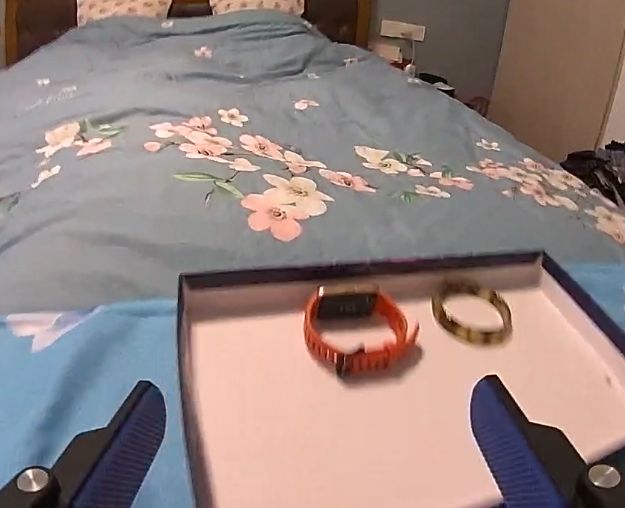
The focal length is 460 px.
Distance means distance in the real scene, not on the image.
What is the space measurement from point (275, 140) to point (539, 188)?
1.702ft

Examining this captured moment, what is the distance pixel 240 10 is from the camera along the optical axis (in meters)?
1.765

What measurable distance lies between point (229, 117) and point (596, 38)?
1835 mm

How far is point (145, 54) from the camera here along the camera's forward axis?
4.474 ft

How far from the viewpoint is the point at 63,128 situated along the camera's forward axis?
2.420 feet

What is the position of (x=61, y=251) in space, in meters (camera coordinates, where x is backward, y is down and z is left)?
(-0.428, -0.004, 0.260)

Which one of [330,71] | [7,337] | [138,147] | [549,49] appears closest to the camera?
[7,337]

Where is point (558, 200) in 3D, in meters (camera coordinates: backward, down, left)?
(-0.793, -0.105, -0.473)

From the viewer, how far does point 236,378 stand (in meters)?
0.256

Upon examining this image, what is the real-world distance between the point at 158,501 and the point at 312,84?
1.247 meters

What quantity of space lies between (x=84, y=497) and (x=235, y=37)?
6.051ft

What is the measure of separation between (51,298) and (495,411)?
405mm

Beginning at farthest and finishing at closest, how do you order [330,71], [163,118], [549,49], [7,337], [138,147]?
[549,49]
[330,71]
[163,118]
[138,147]
[7,337]

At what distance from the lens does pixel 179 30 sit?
1.646m

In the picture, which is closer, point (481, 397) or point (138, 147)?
point (481, 397)

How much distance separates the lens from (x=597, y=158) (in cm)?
153.3

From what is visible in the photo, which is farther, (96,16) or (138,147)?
(96,16)

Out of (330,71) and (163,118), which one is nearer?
(163,118)

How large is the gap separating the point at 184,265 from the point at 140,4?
1755 millimetres

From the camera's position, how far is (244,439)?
222 millimetres

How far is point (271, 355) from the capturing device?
27.5cm

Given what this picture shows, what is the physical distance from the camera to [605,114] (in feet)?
5.617

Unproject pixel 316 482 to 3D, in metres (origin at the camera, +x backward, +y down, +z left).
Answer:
(-0.205, 0.111, -0.002)
